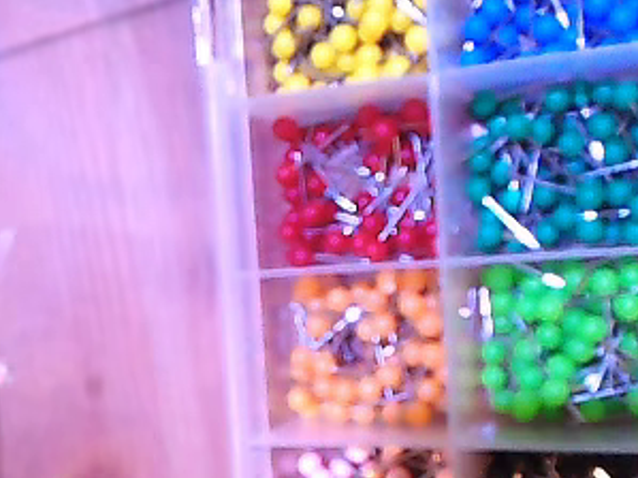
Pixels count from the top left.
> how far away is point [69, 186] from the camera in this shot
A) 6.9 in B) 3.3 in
A
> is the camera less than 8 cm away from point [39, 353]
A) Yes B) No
B
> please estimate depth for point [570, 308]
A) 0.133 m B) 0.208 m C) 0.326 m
A
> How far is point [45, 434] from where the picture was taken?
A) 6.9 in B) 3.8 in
A
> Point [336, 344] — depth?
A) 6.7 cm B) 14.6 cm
B
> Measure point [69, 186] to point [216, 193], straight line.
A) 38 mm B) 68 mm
A
